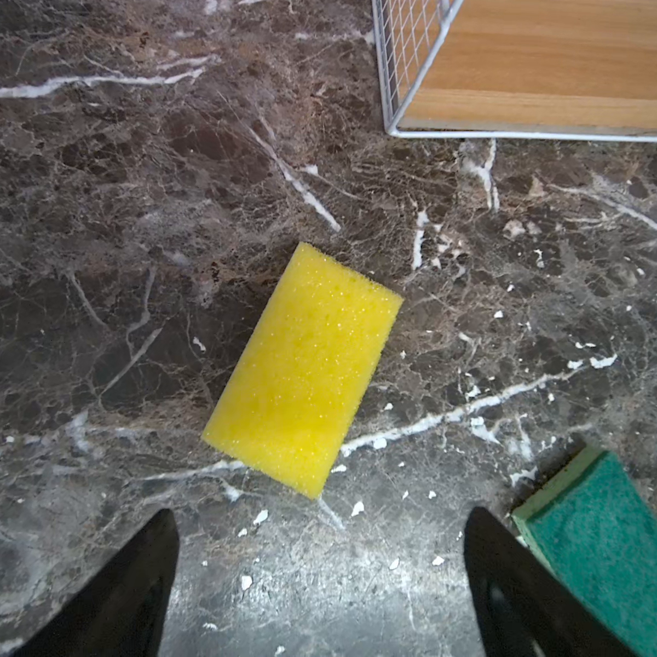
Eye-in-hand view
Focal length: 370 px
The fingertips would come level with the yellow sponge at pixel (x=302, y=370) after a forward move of 10.5 centimeters.
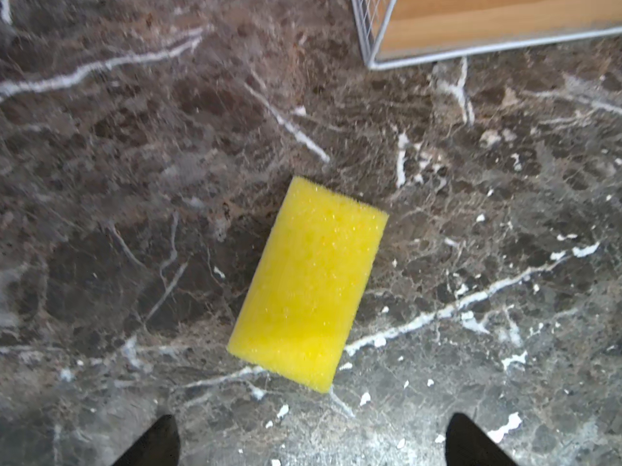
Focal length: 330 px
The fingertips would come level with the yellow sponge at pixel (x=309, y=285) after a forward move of 11.2 centimeters.
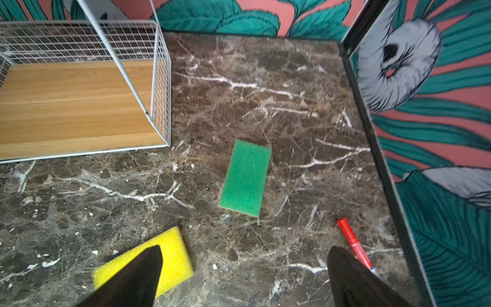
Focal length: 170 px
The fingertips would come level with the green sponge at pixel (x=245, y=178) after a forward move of 18.7 centimeters.
